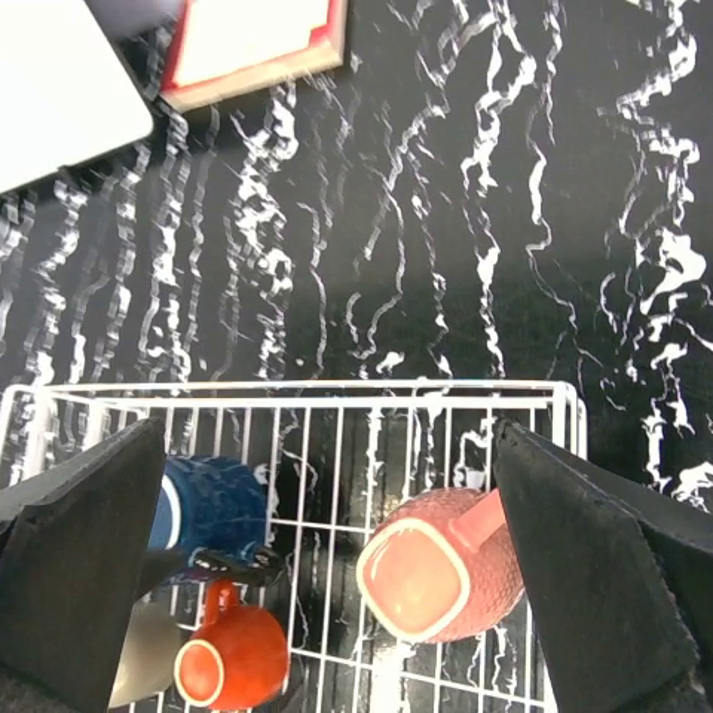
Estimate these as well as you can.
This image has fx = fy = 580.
Which way should the camera turn, left or right, for the dark blue mug to still be visible after whatever is at the centre of the current view has left the frame?
Answer:
Left.
Suppose the dark blue mug leans over sideways onto the pink cup at <437, 568>. Which side of the dark blue mug should be propped, right or left, camera's view?
Answer:
Right.
Leave the rightmost of the two items and take the other. Which one gets taken, the orange cup at <232, 664> or the pink cup at <437, 568>?
Answer:
The orange cup.
